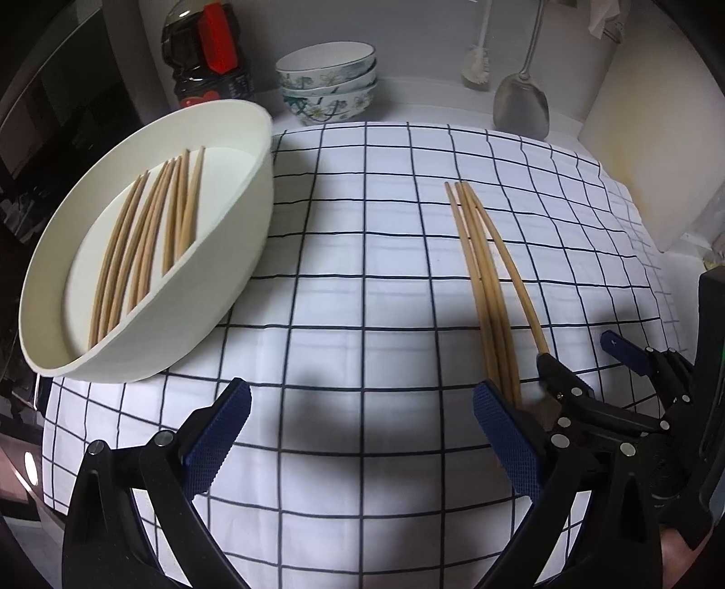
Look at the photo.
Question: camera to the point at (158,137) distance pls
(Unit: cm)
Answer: 21.3 cm.

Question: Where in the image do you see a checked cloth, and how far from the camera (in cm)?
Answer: (362,271), 19.4 cm

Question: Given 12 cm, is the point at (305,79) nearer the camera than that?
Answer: No.

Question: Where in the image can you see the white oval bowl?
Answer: (236,253)

